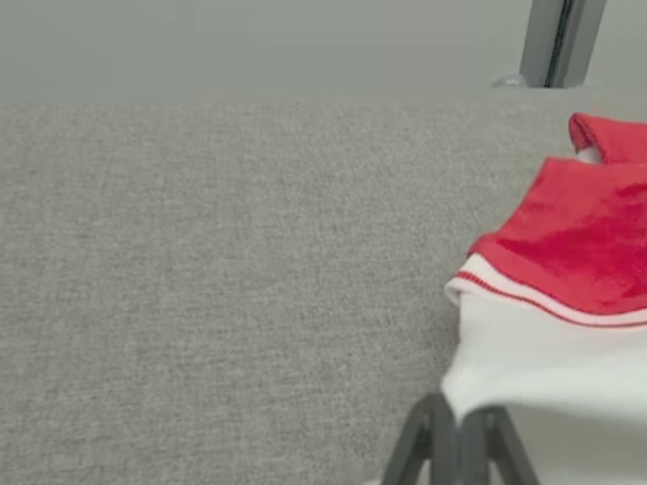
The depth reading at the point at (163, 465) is 158 mm.
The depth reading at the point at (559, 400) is 113 mm.
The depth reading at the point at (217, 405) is 172 mm.
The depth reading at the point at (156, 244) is 226 mm.
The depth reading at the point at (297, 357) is 183 mm.
